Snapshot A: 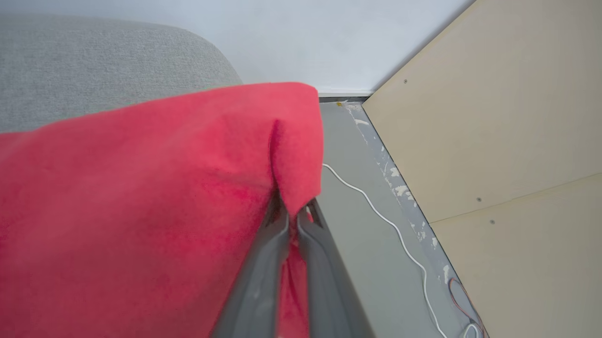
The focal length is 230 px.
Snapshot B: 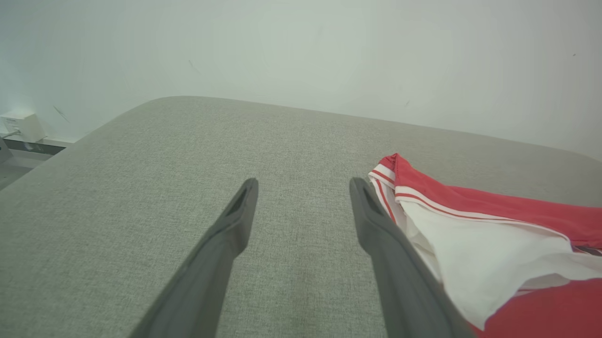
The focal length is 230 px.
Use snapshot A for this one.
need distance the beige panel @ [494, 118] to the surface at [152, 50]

77.4 cm

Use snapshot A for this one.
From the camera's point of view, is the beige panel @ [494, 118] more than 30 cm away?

Yep

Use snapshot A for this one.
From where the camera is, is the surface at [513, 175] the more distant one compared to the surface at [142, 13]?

Yep

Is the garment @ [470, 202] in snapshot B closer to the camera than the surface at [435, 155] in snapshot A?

Yep

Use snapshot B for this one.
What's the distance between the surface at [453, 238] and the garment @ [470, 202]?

5.9 cm

